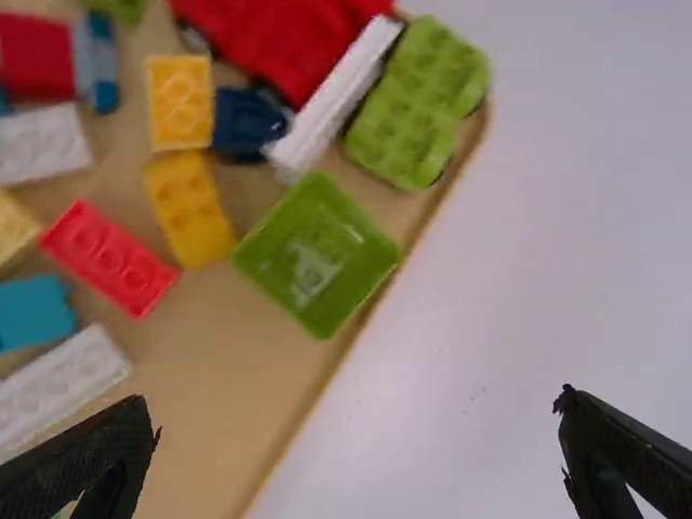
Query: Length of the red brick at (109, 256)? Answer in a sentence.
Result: Lengthwise, the red brick at (109, 256) comes in at around 6.6 cm.
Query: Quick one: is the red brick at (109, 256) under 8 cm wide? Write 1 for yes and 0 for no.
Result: 1
